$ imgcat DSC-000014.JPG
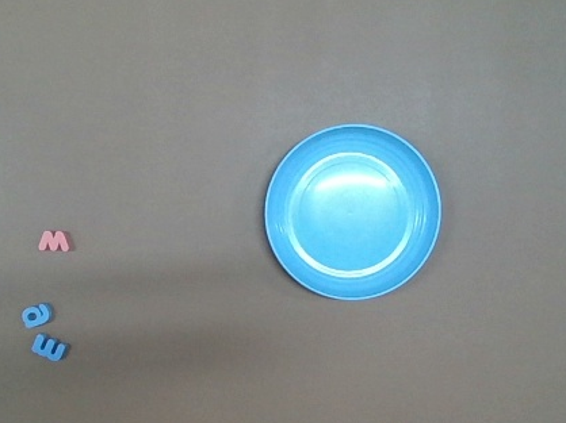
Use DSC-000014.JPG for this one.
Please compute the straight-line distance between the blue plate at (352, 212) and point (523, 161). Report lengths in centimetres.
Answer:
about 20.9 centimetres
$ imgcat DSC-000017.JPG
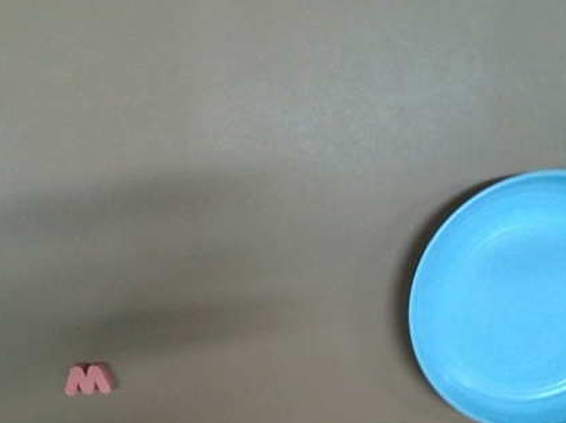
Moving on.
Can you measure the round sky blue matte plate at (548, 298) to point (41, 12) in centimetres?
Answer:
about 43.3 centimetres
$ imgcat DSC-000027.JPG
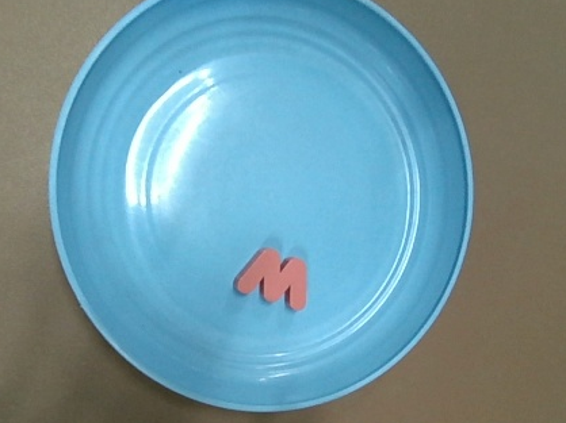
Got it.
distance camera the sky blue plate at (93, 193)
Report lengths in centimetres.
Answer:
about 22.7 centimetres
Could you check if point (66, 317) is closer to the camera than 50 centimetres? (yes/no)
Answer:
yes
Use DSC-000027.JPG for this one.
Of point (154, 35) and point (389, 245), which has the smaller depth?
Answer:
point (154, 35)
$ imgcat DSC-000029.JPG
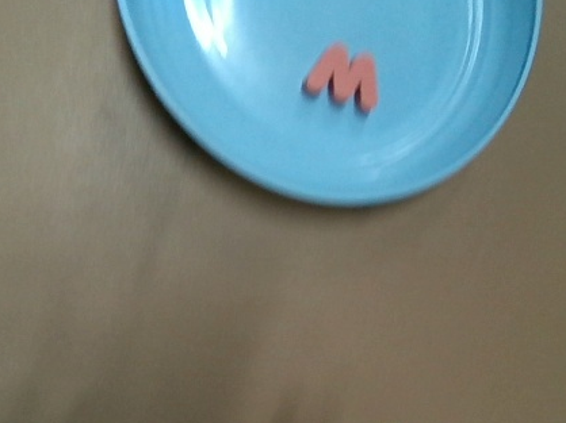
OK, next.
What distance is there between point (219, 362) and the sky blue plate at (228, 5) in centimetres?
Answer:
about 16.4 centimetres
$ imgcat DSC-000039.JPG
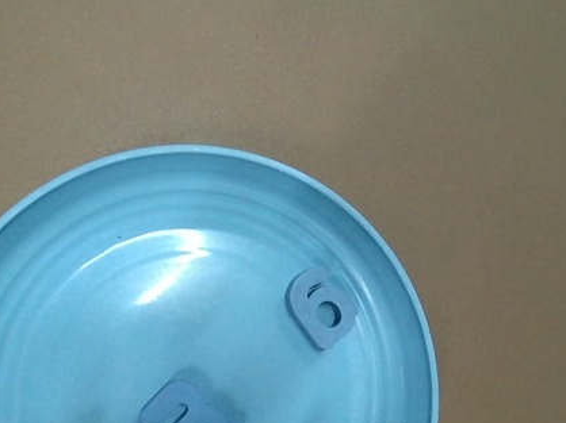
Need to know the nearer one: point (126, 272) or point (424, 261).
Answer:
point (126, 272)
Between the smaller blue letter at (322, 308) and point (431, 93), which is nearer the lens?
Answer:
the smaller blue letter at (322, 308)
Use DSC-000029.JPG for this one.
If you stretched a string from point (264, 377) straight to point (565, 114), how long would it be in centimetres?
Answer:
about 21.7 centimetres
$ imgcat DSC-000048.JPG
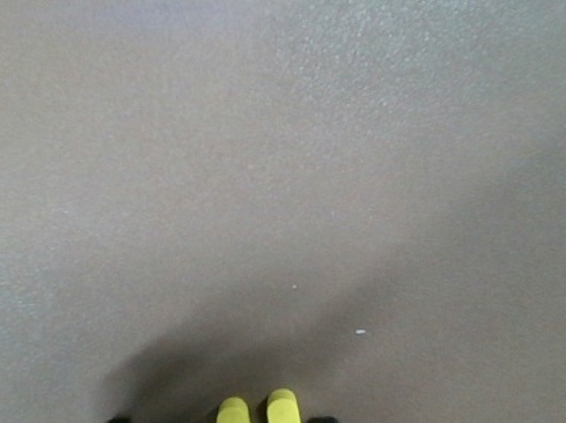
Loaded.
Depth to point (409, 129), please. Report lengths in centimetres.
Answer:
about 14.9 centimetres
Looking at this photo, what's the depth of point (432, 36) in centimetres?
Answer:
about 14.7 centimetres
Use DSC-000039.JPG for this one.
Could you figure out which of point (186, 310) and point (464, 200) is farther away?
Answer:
point (464, 200)
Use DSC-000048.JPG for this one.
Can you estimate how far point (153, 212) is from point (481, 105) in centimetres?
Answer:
about 9.6 centimetres
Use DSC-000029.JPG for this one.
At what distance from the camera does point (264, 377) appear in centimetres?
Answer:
about 24.4 centimetres
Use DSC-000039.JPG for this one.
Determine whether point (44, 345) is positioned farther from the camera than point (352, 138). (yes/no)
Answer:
no
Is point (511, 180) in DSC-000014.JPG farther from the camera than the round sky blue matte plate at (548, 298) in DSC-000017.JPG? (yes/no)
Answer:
yes
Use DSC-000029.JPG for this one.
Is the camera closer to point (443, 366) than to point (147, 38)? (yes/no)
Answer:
no
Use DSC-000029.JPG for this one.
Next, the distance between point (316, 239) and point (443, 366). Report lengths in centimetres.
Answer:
about 9.8 centimetres
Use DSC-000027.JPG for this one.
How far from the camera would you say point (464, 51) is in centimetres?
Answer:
about 30.0 centimetres
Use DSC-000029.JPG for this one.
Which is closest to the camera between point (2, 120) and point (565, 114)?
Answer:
point (2, 120)
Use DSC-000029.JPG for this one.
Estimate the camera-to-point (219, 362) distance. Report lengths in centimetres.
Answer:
about 23.8 centimetres
